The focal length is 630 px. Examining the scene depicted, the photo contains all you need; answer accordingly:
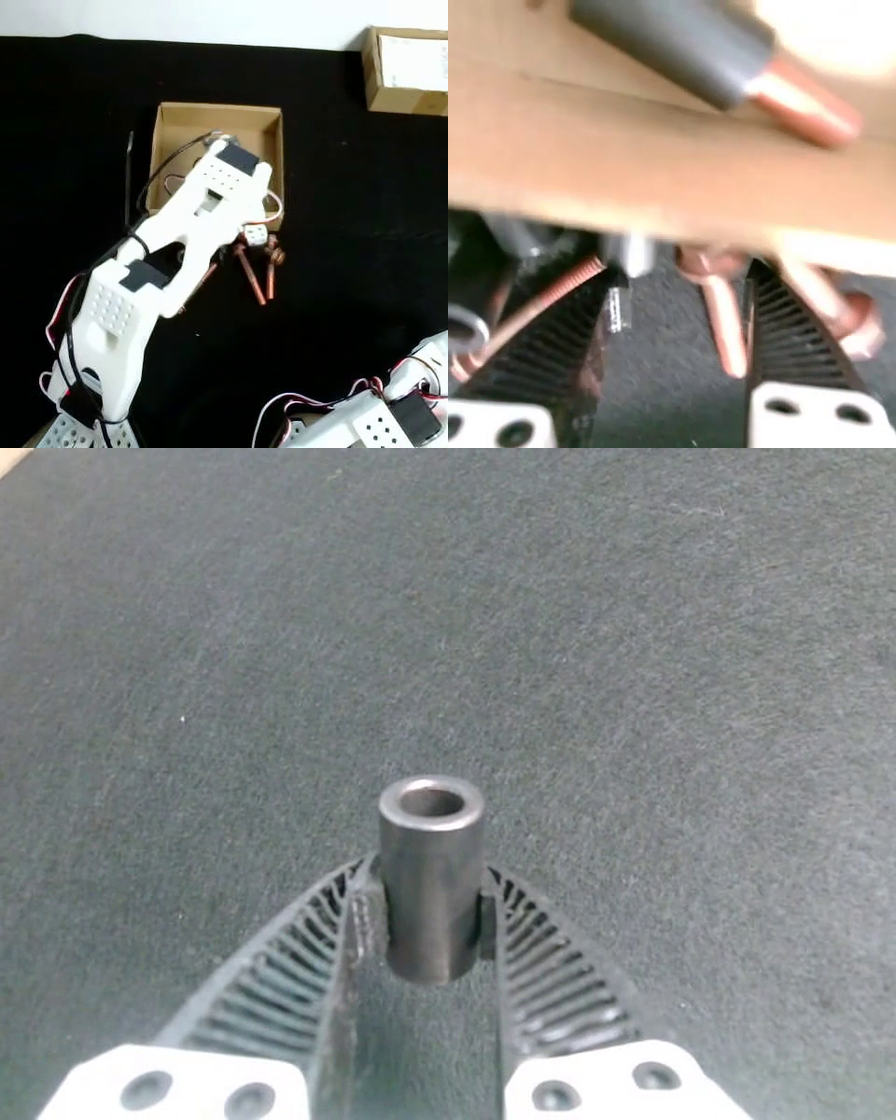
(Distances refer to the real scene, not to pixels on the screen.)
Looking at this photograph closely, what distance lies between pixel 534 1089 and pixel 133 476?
0.342m

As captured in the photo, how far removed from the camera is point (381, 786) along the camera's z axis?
0.211 meters

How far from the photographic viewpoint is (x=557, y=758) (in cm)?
20.3

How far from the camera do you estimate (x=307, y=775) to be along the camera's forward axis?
217 millimetres

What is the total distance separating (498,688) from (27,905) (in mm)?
173

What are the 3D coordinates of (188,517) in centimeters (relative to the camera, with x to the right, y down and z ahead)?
(-11.4, -11.6, 28.9)

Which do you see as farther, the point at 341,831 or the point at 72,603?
the point at 72,603

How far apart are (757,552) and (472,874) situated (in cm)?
19.0

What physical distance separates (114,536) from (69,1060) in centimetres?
22.4

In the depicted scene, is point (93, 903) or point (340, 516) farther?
point (340, 516)

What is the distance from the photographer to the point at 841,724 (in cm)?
19.9

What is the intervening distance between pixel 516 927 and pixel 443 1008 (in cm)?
7.3

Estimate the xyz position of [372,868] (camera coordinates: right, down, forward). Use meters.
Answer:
(-0.013, 0.019, 0.127)

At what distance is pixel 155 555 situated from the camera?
28.0 centimetres

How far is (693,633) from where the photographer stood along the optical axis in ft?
0.725

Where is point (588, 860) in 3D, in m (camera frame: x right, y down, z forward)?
(0.044, 0.025, 0.187)

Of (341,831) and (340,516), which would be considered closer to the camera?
(341,831)

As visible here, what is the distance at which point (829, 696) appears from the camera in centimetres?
20.4

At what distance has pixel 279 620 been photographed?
24.9 cm

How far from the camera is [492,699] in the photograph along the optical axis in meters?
0.217
